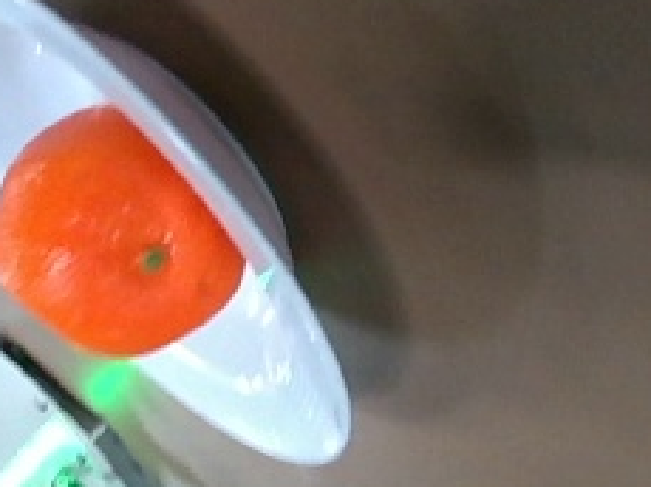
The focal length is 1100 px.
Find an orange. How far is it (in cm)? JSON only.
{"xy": [111, 247], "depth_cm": 29.8}
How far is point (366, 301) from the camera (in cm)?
34.8
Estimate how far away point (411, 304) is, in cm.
32.7
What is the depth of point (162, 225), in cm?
29.9
